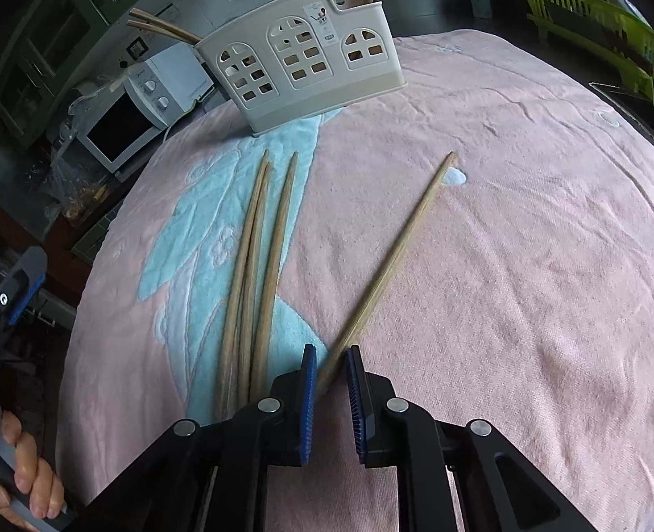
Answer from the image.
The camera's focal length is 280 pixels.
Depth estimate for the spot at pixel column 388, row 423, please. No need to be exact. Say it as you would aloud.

Three inches

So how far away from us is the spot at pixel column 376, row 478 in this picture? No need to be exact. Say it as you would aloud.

Four inches

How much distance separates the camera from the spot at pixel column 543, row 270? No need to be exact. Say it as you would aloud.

Four inches

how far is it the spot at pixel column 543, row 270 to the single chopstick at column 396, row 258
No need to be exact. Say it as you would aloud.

Three inches

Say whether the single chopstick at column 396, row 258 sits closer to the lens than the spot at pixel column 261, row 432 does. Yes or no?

No

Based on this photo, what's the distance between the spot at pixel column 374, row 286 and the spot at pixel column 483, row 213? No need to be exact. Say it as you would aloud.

Three inches

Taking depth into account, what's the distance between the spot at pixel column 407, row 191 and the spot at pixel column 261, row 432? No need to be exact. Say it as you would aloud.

Six inches

